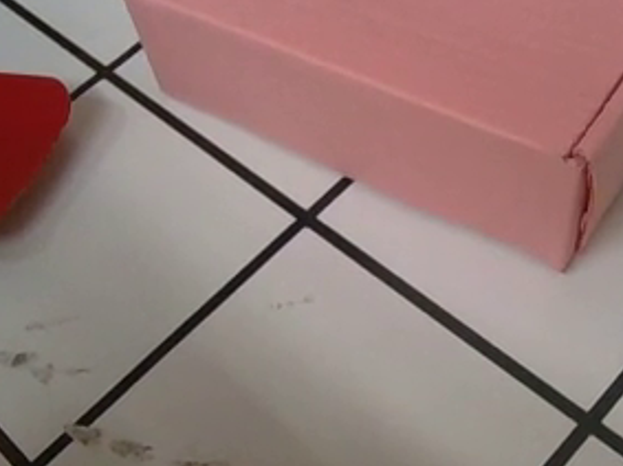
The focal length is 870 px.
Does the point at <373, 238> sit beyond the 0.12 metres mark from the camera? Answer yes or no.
yes
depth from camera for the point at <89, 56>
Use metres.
0.314 metres
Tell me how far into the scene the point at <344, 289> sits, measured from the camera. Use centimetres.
23.8 centimetres
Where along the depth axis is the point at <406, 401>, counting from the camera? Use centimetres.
21.5 centimetres
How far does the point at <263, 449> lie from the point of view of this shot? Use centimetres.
21.6 centimetres
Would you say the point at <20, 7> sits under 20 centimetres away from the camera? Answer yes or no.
no
